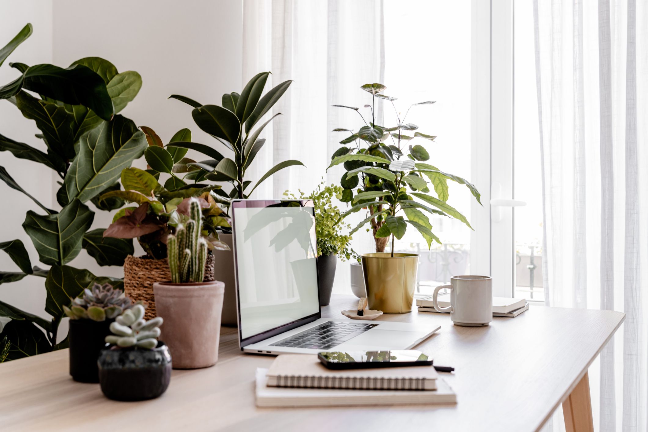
- who is bigger, the smartphone @ x=373, y=359 or the notebook @ x=345, y=396?
- The notebook, by longest dimension.
- Compare the notebook @ x=345, y=396 with the woven basket @ x=151, y=275: which one is closer to the camera?
- The notebook is in front.
- Is the terracotta pot @ x=227, y=280 or the woven basket @ x=151, y=275 the larger object?
- In real life, the terracotta pot.
- What distance separates the laptop keyboard @ x=325, y=335 from the camera? [feet] A rough figure will do.
- It's about 4ft away.
- How far is it from the notebook @ x=345, y=396 over to the woven basket @ x=151, y=275? [feet] A rough figure will do.
- That's roughly 1ft.
